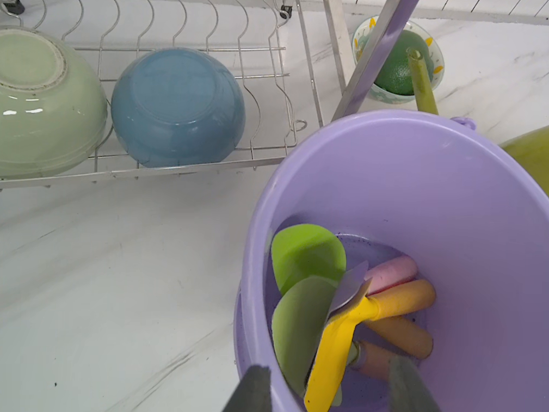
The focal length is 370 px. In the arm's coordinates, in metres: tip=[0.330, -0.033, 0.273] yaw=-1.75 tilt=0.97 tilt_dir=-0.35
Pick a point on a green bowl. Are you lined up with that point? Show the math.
Green bowl: at (14, 101)
Going straight down, the gripper lands at: (246, 374)
Gap right in the image ≈ -0.174 m
Gap up in the image ≈ 0.150 m
Image right, in the arm's axes = (cos(yaw), sin(yaw)) = (cos(-1.75), sin(-1.75)) = (-0.178, -0.984)
Image up, in the arm's axes = (-sin(yaw), cos(yaw)) = (0.984, -0.178)
Move = gap right * image right + gap up * image up = -0.174 * (-0.178, -0.984) + 0.150 * (0.984, -0.178) = (0.179, 0.145) m
Goal = tip + move = (0.330, -0.033) + (0.179, 0.145) = (0.509, 0.112) m
Length of the move = sqrt(0.179^2 + 0.145^2) = 0.230 m
Lined up (within 0.02 m)? 0.230 >= 0.02, so no
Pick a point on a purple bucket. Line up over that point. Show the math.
Purple bucket: at (482, 237)
Going straight down, the gripper lands at: (246, 374)
Gap right in the image ≈ 0.119 m
Gap up in the image ≈ 0.067 m
Image right, in the arm's axes = (cos(yaw), sin(yaw)) = (cos(-1.75), sin(-1.75)) = (-0.178, -0.984)
Image up, in the arm's axes = (-sin(yaw), cos(yaw)) = (0.984, -0.178)
Move = gap right * image right + gap up * image up = 0.119 * (-0.178, -0.984) + 0.067 * (0.984, -0.178) = (0.045, -0.129) m
Goal = tip + move = (0.330, -0.033) + (0.045, -0.129) = (0.375, -0.162) m
Length of the move = sqrt(0.045^2 + (-0.129)^2) = 0.137 m
Lined up before moving (within 0.02 m)? 0.137 >= 0.02, so no
